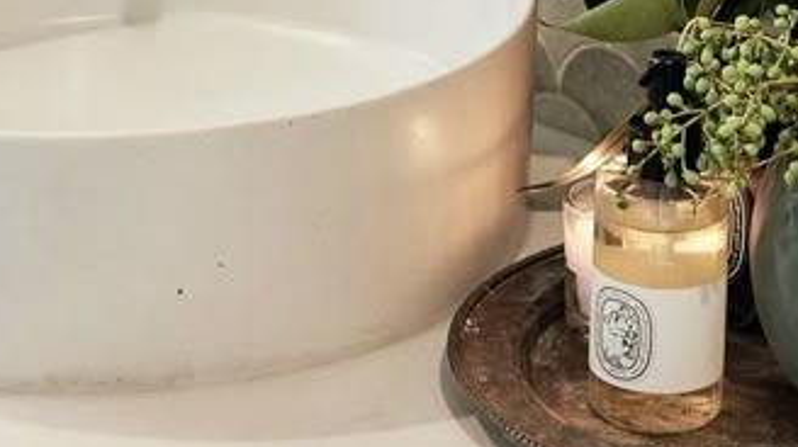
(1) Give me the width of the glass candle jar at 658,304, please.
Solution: ~0.06 meters
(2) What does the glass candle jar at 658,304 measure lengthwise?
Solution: ~0.10 meters
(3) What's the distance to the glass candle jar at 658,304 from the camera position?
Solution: ~1.57 meters
